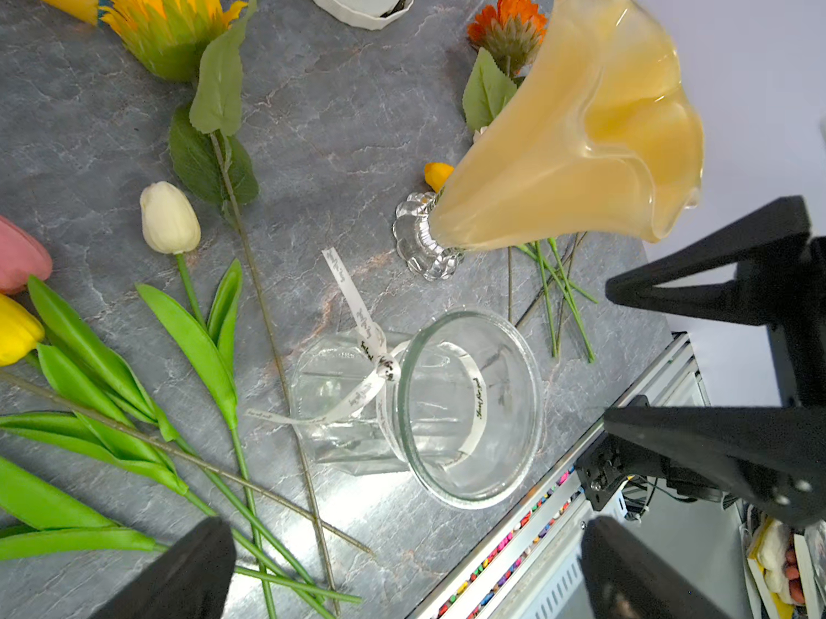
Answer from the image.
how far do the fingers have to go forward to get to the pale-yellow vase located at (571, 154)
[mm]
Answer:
Along the gripper's pointing direction, the pale-yellow vase located at (571, 154) lies ahead of the fingertips by 153 millimetres.
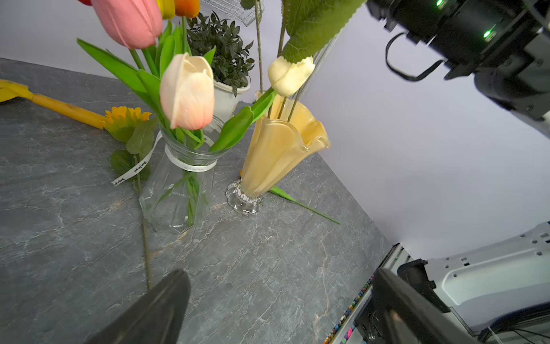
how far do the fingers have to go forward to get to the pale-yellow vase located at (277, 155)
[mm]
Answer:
Along the gripper's pointing direction, the pale-yellow vase located at (277, 155) lies ahead of the fingertips by 233 millimetres.
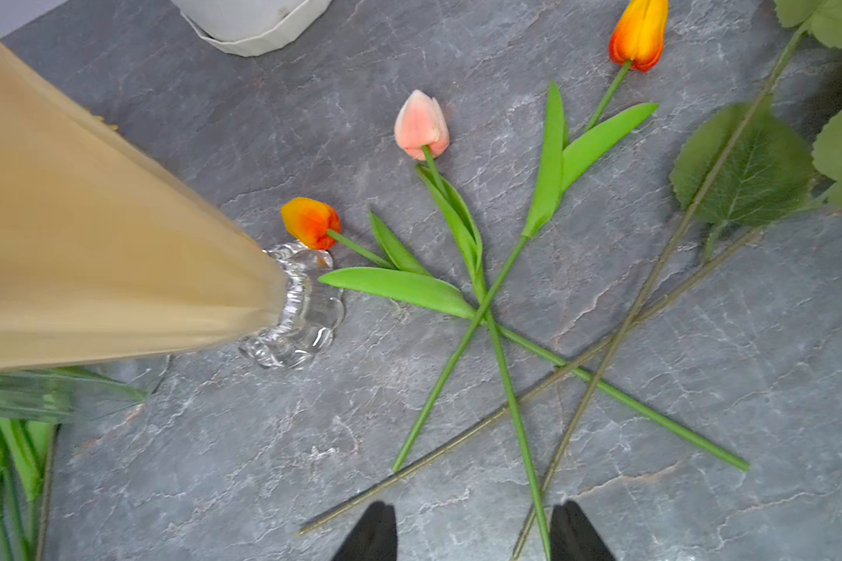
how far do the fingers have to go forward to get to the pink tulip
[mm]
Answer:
Along the gripper's pointing direction, the pink tulip lies ahead of the fingertips by 226 millimetres.
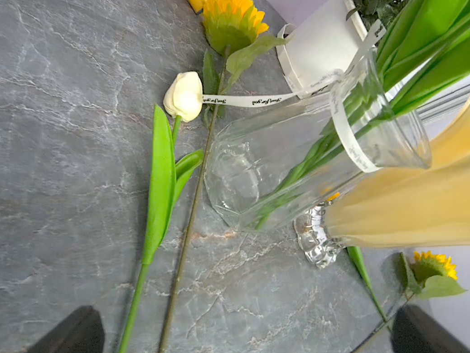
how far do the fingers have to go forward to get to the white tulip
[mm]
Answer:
Along the gripper's pointing direction, the white tulip lies ahead of the fingertips by 209 millimetres.
